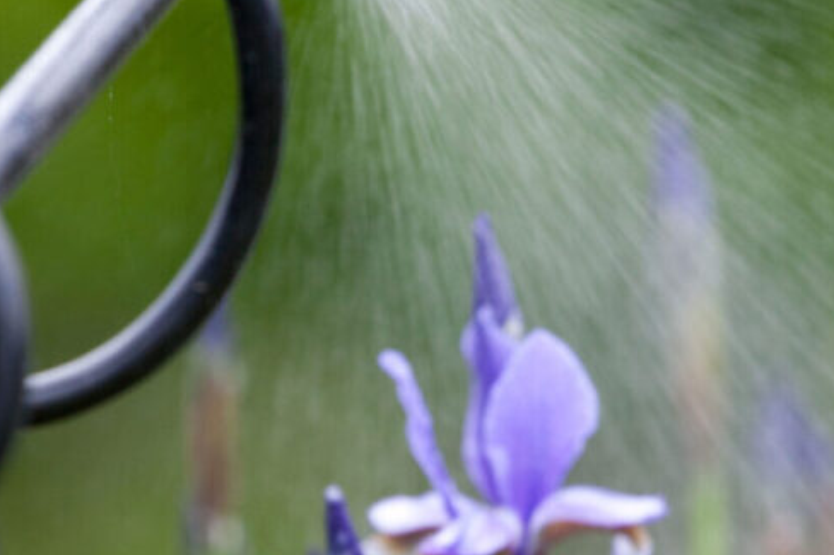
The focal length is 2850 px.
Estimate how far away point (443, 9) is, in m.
0.869
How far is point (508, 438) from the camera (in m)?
0.538
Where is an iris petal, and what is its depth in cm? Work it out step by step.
Position in the image: (486, 373)
Edges: (481, 494), (486, 308)
Size in pixels = √((486 - 481)² + (494 - 308)²) = 186 px
Physical size ≈ 3.5 cm
Distance from the camera = focal length · physical size / size in pixels = 2850 · 3.5 / 186 = 53.6 cm
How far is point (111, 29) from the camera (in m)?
0.464
